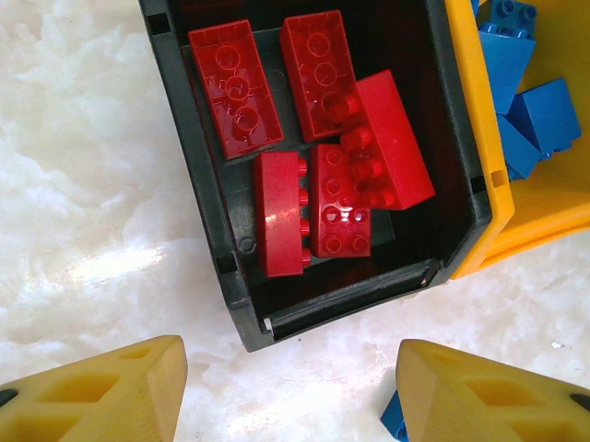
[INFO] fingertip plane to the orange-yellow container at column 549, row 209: 13.0 cm
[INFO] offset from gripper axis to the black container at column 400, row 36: right by 5.1 cm, up by 7.7 cm
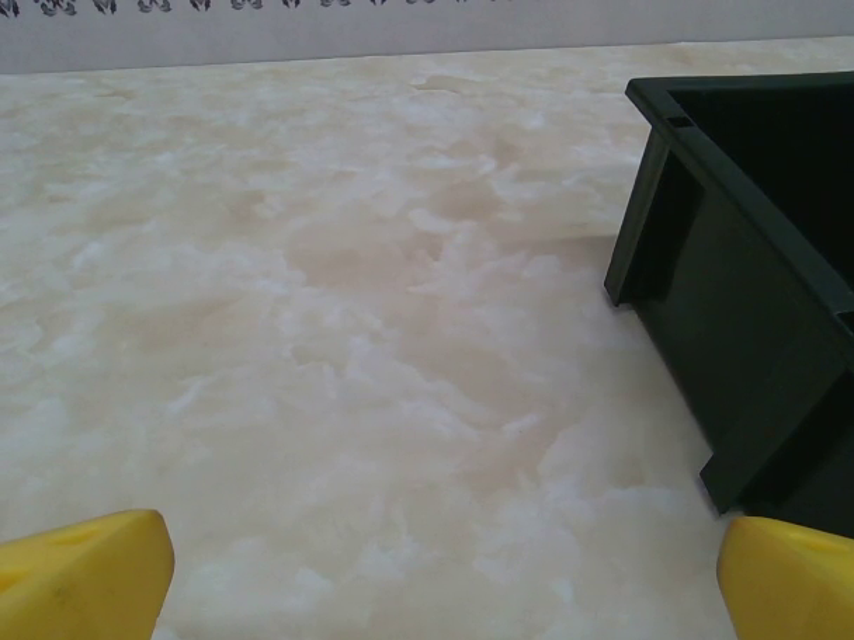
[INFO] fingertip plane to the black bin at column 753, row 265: 7.1 cm
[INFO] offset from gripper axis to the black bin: right by 8.2 cm, up by 2.6 cm
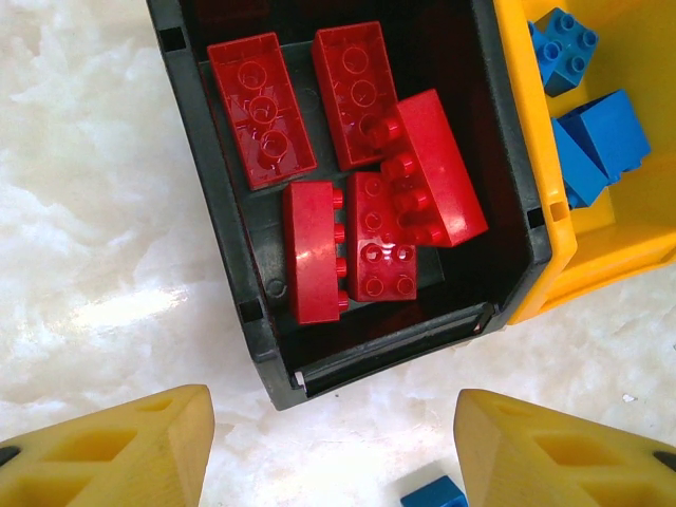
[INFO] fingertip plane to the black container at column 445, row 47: 12.7 cm
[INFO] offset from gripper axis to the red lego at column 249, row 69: left by 3.9 cm, up by 6.6 cm
